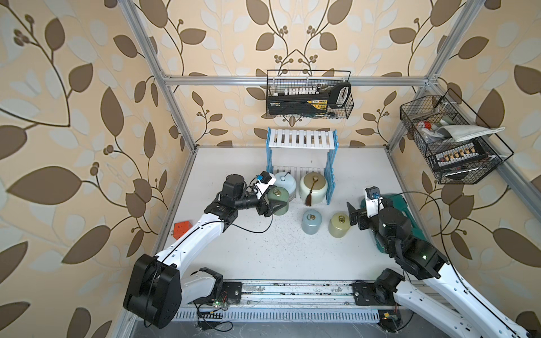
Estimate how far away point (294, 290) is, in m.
0.763
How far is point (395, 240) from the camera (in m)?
0.522
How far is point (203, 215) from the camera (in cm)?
57.8
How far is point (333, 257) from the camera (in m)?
0.842
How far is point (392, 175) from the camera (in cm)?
110.6
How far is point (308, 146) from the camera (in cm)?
85.4
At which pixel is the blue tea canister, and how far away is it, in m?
(311, 219), 0.845 m
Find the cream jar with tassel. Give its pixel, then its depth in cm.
(313, 186), 90.7 cm
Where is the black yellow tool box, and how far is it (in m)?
(291, 103), 0.843 m
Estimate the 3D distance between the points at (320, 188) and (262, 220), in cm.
30.0
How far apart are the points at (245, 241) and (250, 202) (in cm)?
28.9
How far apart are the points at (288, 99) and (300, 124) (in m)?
0.313
